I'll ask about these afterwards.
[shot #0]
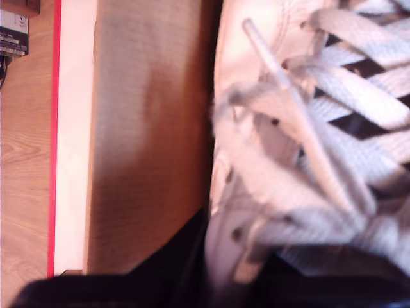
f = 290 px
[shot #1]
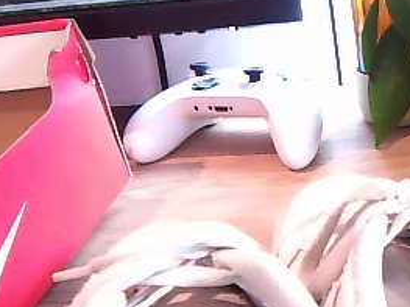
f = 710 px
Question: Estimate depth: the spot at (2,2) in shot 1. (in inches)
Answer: 19.4

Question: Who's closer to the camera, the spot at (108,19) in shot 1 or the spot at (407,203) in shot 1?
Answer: spot at (407,203) in shot 1

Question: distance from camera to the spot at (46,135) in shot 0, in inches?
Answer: 14.7

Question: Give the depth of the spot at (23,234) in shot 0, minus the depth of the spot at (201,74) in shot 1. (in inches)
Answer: -6.5

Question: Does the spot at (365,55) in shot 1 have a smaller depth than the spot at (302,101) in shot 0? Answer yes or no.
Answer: No.

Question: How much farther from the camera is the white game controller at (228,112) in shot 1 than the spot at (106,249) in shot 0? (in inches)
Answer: 16.2

